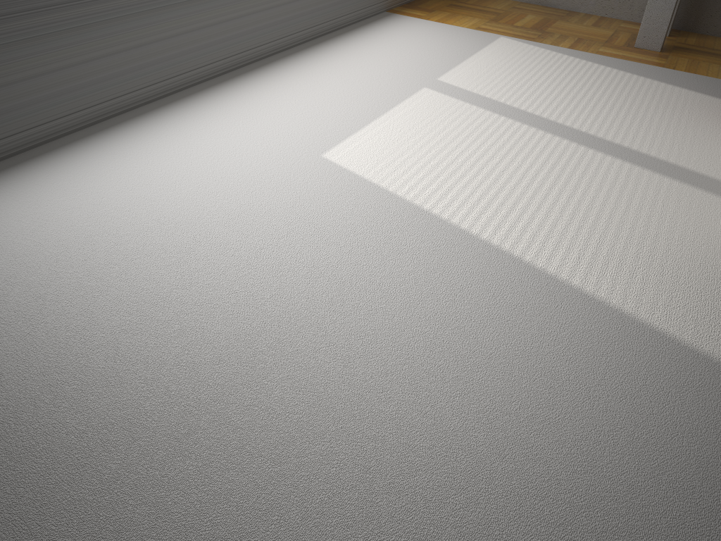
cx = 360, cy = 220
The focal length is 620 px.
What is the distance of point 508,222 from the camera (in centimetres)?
256

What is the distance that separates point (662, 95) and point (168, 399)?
369 centimetres

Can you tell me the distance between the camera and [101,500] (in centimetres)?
140

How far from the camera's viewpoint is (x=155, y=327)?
1.89 meters

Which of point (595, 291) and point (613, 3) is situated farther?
point (613, 3)

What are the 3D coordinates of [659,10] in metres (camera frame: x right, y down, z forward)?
(2.33, -1.63, 4.84)

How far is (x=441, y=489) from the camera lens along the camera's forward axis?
4.86 feet

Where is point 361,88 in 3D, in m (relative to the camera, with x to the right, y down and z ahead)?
(0.01, -0.81, 3.79)

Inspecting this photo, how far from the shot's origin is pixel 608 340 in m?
1.98

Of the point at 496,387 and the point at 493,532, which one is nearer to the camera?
the point at 493,532

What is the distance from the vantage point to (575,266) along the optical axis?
2318 millimetres

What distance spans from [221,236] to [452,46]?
9.88 ft

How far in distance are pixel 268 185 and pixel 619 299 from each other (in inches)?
57.4

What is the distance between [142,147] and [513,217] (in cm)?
172

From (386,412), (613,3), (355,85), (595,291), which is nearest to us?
(386,412)

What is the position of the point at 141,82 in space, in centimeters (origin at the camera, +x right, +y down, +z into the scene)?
(-115, -72, 327)

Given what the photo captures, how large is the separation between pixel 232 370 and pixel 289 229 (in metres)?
0.75

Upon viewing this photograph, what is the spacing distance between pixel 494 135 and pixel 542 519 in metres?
2.22

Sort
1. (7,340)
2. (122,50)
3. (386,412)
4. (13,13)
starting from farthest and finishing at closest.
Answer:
(122,50) > (13,13) > (7,340) > (386,412)

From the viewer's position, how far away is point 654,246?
2474 millimetres

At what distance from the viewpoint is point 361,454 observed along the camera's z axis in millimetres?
1550

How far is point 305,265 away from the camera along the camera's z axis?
221 centimetres

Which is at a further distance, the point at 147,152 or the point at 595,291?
the point at 147,152
